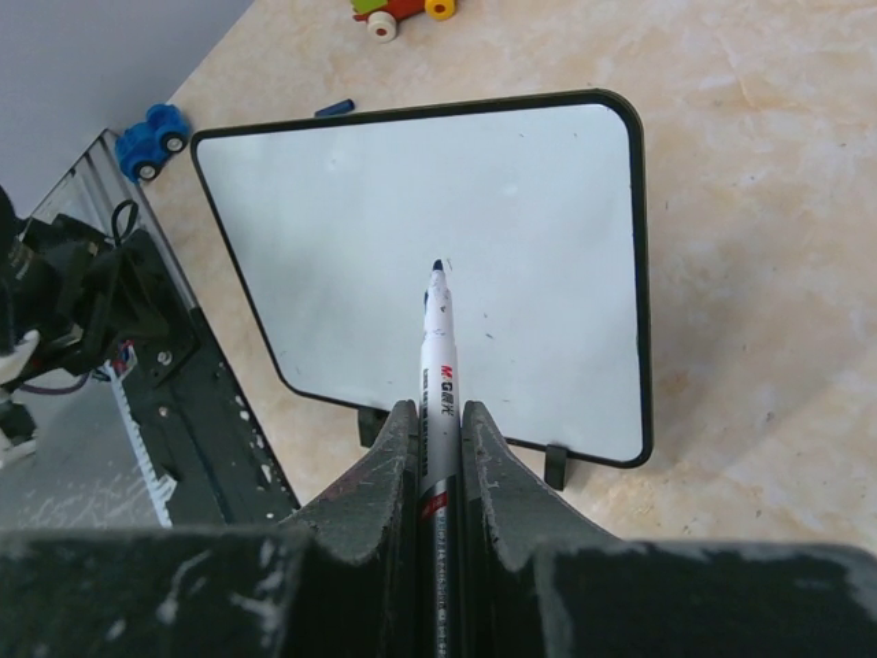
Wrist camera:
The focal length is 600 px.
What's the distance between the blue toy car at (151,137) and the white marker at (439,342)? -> 0.665 m
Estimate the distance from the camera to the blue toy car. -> 0.673 m
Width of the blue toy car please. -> 0.053 m
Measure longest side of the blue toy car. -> 0.097 m
